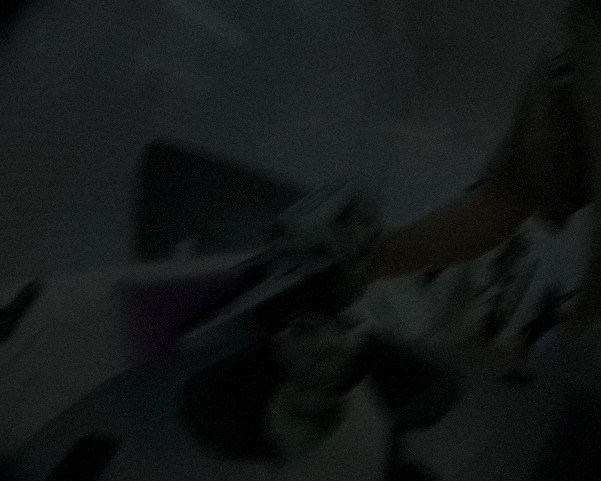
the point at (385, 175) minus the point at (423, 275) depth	82.1cm.
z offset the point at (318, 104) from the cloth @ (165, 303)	48.8cm.
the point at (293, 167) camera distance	62.1cm.
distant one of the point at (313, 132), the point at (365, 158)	The point at (365, 158).
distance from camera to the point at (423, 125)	157.7cm.
